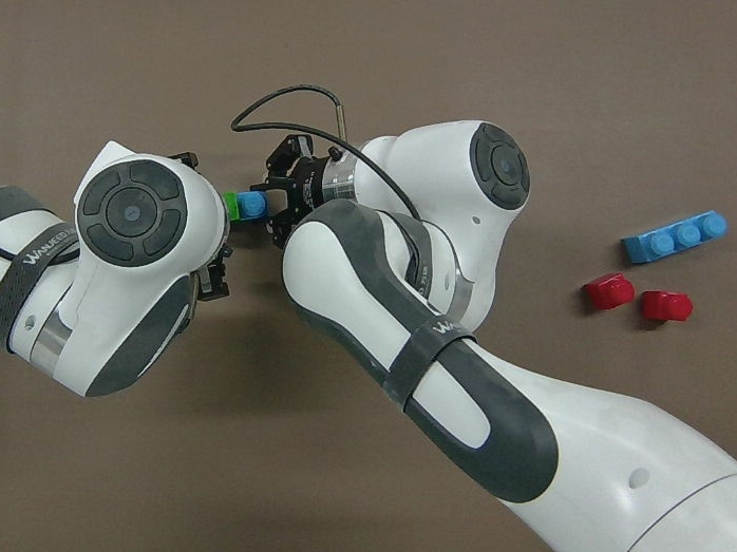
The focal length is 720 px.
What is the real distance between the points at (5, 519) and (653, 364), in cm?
76.0
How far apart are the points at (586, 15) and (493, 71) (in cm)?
13.4
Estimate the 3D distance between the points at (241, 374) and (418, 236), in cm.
37.4
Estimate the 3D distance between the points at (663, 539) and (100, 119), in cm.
71.0
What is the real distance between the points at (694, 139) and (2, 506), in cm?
91.4
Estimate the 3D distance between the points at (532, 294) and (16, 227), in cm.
59.7
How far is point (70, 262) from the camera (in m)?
0.494
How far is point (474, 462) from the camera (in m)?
0.417
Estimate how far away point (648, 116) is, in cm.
87.3
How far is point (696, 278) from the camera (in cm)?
84.5
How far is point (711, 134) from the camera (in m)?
0.871
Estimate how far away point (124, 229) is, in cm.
45.1
